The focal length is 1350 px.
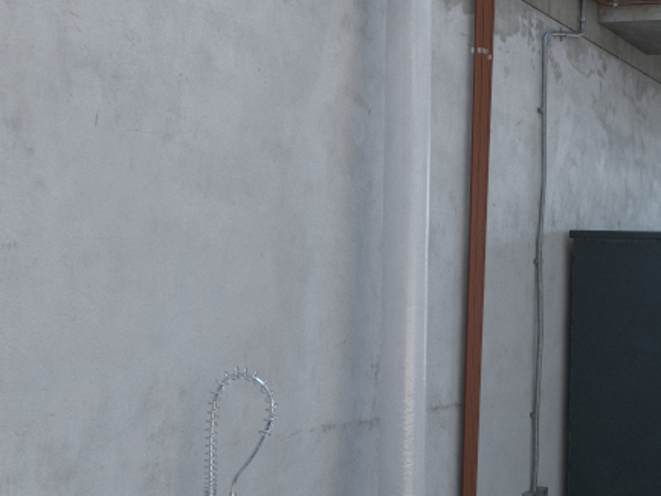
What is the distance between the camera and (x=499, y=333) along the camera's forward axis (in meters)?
5.78

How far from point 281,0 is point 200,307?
3.20 feet

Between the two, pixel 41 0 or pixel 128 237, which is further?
pixel 128 237

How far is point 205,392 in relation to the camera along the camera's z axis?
373 centimetres

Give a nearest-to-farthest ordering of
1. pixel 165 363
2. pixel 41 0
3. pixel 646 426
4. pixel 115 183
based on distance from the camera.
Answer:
pixel 41 0, pixel 115 183, pixel 165 363, pixel 646 426

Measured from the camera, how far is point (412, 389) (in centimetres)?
429

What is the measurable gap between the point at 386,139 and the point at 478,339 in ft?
4.51

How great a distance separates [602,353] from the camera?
21.2 feet

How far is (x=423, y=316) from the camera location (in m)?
4.32

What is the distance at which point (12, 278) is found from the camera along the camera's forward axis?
303cm

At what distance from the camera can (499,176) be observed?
18.9 feet

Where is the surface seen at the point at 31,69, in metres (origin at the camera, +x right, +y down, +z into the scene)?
(-0.66, -0.40, 3.06)

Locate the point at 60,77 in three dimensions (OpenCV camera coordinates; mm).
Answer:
(-611, -391, 3146)

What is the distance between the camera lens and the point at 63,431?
3.20 meters

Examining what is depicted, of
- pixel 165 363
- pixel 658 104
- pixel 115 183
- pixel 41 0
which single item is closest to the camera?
pixel 41 0

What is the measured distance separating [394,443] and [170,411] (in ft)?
3.12

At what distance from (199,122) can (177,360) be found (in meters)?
0.63

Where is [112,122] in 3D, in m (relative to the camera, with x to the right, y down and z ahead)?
(-0.52, -0.30, 3.32)

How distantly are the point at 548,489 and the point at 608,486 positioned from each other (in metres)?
0.29

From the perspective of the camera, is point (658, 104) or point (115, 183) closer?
point (115, 183)

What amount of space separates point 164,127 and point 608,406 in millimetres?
3569

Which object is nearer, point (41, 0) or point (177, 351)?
point (41, 0)

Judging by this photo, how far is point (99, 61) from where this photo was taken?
129 inches
